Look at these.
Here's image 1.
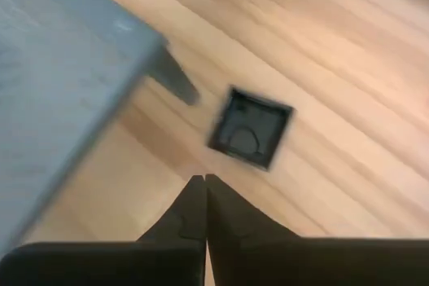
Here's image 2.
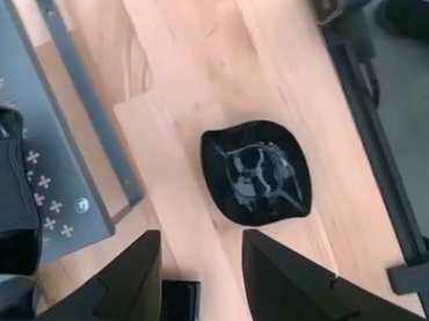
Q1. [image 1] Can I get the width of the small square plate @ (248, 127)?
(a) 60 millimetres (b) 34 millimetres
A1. (a) 60 millimetres

